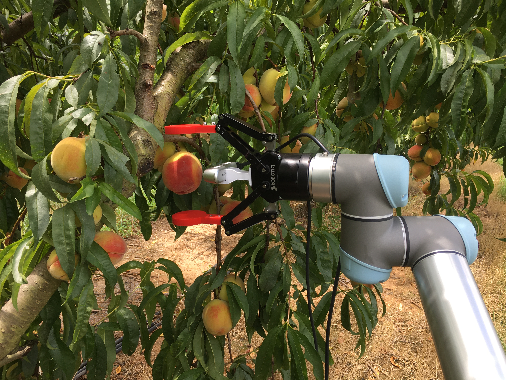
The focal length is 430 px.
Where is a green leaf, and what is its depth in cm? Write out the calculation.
Location: (65, 237)
Endpoints: (62, 207), (69, 277)
Apparent size = √((69 − 62)² + (277 − 207)²) = 70 px
Real size ≈ 10.9 cm
Distance from the camera = focal length × real size / apparent size = 430 × 10.9 / 70 = 67.0 cm
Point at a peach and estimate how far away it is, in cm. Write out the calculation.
Location: (69, 159)
Endpoints: (69, 183), (70, 137)
Apparent size = √((70 − 69)² + (183 − 137)²) = 46 px
Real size ≈ 7.0 cm
Distance from the camera = focal length × real size / apparent size = 430 × 7.0 / 46 = 65.4 cm
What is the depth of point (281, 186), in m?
0.728
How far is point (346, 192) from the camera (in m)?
0.680
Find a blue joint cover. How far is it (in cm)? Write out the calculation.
Location: (393, 178)
Endpoints: (386, 155), (402, 207)
Apparent size = √((402 − 386)² + (207 − 155)²) = 54 px
Real size ≈ 8.2 cm
Distance from the camera = focal length × real size / apparent size = 430 × 8.2 / 54 = 65.3 cm
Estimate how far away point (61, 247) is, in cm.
66.3
